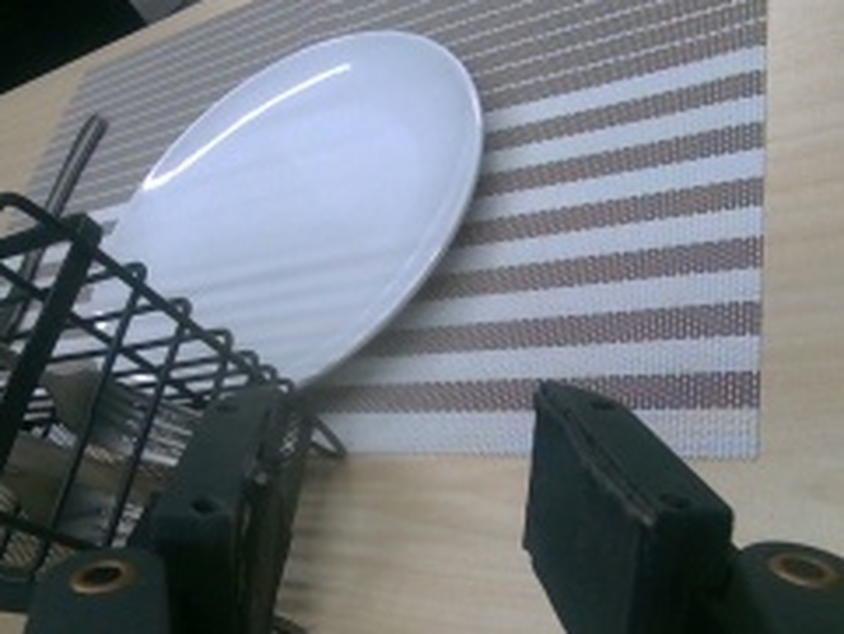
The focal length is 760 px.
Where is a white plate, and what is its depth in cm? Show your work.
Location: (292, 218)
Endpoints: (207, 328), (429, 40)
Size in pixels = √((429 - 207)² + (328 - 40)²) = 364 px
Real size ≈ 15.6 cm
Depth = focal length × real size / size in pixels = 760 × 15.6 / 364 = 32.6 cm
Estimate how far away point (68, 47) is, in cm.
155.5
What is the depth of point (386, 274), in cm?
29.0
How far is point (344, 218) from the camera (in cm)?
31.9
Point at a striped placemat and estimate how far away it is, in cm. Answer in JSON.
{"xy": [593, 285], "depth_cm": 24.7}
